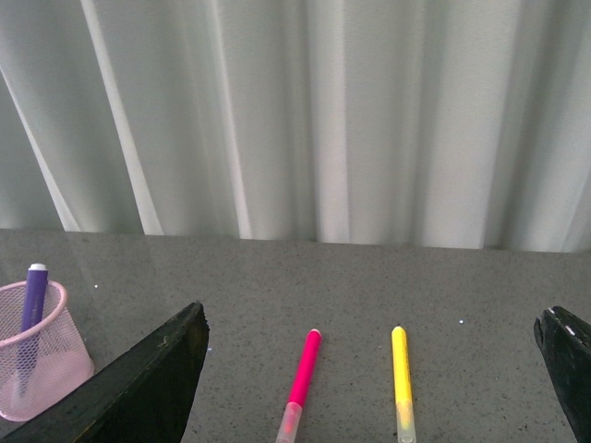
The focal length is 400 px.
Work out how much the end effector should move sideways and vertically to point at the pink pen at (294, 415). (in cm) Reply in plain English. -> In the wrist camera view, aligning the jaws with the pink pen at (294, 415) takes a move of 4.5cm left and 25.3cm down.
